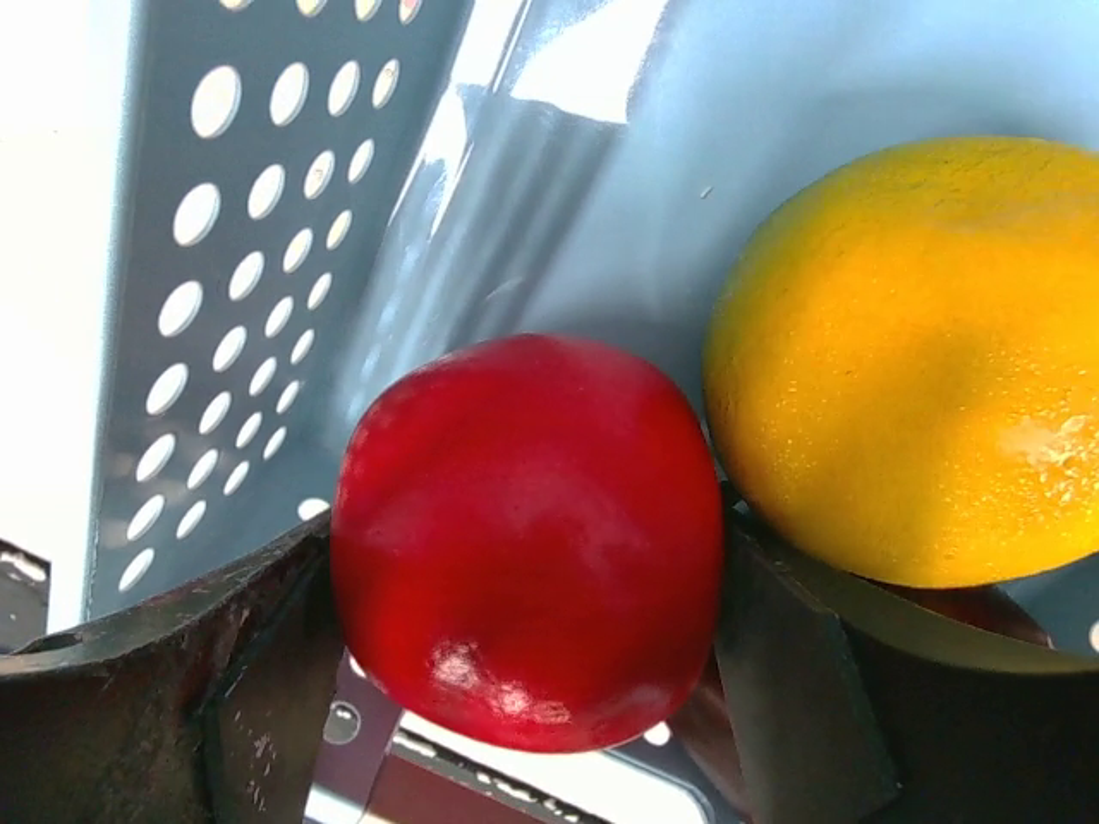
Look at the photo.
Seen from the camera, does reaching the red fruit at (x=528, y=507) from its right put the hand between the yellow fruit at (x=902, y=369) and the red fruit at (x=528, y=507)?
yes
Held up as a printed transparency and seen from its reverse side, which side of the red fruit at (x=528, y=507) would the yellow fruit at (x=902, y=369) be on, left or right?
left
